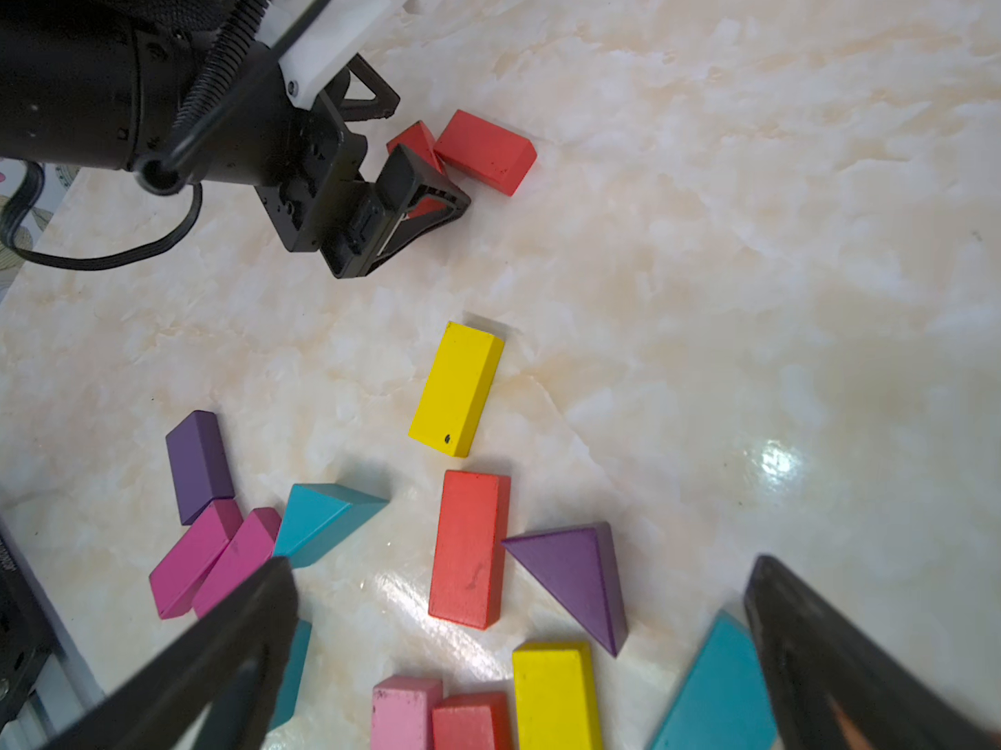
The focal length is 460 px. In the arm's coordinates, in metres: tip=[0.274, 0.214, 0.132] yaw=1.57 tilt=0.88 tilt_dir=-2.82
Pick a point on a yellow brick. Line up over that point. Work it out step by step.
Yellow brick: pixel (457, 388)
Going straight down, the gripper lands at: (613, 552)
Gap right in the image ≈ -0.076 m
Gap up in the image ≈ 0.069 m
Image right, in the arm's axes = (cos(yaw), sin(yaw)) = (cos(1.57), sin(1.57)) = (0.001, 1.000)
Image up, in the arm's axes = (-sin(yaw), cos(yaw)) = (-1.000, 0.001)
Move = gap right · image right + gap up · image up = -0.076 · (0.001, 1.000) + 0.069 · (-1.000, 0.001) = (-0.069, -0.076) m
Target = tip + move = (0.274, 0.214) + (-0.069, -0.076) = (0.205, 0.138) m
Distance to move = √((-0.069)² + (-0.076)²) = 0.103 m
Already lined up (within 0.02 m)? 0.103 ≥ 0.02, so no
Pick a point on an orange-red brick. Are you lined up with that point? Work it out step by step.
Orange-red brick: pixel (471, 548)
Going straight down, the gripper lands at: (613, 552)
Gap right in the image ≈ -0.065 m
Gap up in the image ≈ 0.000 m
Image right, in the arm's axes = (cos(yaw), sin(yaw)) = (cos(1.57), sin(1.57)) = (0.001, 1.000)
Image up, in the arm's axes = (-sin(yaw), cos(yaw)) = (-1.000, 0.001)
Move = gap right · image right + gap up · image up = -0.065 · (0.001, 1.000) + 0.000 · (-1.000, 0.001) = (0.000, -0.065) m
Target = tip + move = (0.274, 0.214) + (0.000, -0.065) = (0.274, 0.149) m
Distance to move = √(0.000² + (-0.065)²) = 0.065 m
Lined up (within 0.02 m)? 0.065 ≥ 0.02, so no
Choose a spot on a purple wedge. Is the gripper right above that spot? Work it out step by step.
Purple wedge: pixel (578, 577)
Going straight down, the gripper lands at: (613, 552)
Gap right in the image ≈ -0.012 m
Gap up in the image ≈ -0.007 m
Image right, in the arm's axes = (cos(yaw), sin(yaw)) = (cos(1.57), sin(1.57)) = (0.001, 1.000)
Image up, in the arm's axes = (-sin(yaw), cos(yaw)) = (-1.000, 0.001)
Move = gap right · image right + gap up · image up = -0.012 · (0.001, 1.000) + (-0.007) · (-1.000, 0.001) = (0.007, -0.012) m
Target = tip + move = (0.274, 0.214) + (0.007, -0.012) = (0.281, 0.202) m
Distance to move = √(0.007² + (-0.012)²) = 0.014 m
Lined up (within 0.02 m)? 0.014 < 0.02, so yes
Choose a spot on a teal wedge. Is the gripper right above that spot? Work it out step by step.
Teal wedge: pixel (324, 520)
Going straight down, the gripper lands at: (613, 552)
Gap right in the image ≈ -0.141 m
Gap up in the image ≈ 0.010 m
Image right, in the arm's axes = (cos(yaw), sin(yaw)) = (cos(1.57), sin(1.57)) = (0.001, 1.000)
Image up, in the arm's axes = (-sin(yaw), cos(yaw)) = (-1.000, 0.001)
Move = gap right · image right + gap up · image up = -0.141 · (0.001, 1.000) + 0.010 · (-1.000, 0.001) = (-0.010, -0.141) m
Target = tip + move = (0.274, 0.214) + (-0.010, -0.141) = (0.264, 0.073) m
Distance to move = √((-0.010)² + (-0.141)²) = 0.141 m
Lined up (within 0.02 m)? 0.141 ≥ 0.02, so no
